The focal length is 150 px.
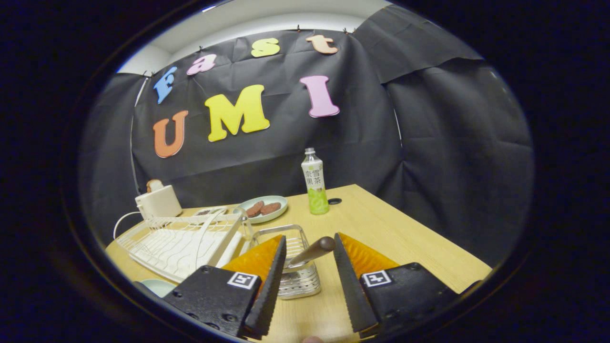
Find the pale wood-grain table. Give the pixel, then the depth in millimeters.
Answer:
(404, 238), 244 millimeters

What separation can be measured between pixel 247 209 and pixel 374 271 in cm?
53.1

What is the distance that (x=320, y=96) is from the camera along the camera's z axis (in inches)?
27.72

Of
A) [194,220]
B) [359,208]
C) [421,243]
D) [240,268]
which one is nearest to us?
[240,268]

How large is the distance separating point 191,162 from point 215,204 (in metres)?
0.310

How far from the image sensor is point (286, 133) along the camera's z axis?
2.369 feet

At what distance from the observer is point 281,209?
0.449 m

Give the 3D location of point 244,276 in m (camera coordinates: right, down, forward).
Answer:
(-0.038, 0.067, 0.064)

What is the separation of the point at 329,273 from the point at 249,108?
0.826m

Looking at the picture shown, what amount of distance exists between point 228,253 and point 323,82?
919mm

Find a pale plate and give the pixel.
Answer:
[157, 286]

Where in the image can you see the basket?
(297,276)

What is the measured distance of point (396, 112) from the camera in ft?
2.297

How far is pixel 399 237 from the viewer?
0.250 meters

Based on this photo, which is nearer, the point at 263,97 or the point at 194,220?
the point at 194,220

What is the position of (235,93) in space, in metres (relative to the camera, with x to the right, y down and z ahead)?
(-0.400, -0.508, 0.646)

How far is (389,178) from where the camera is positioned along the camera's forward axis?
0.799 meters

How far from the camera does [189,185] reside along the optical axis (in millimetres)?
690

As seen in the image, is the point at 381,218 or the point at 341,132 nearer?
the point at 381,218

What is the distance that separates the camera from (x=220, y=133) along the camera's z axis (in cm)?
68.0
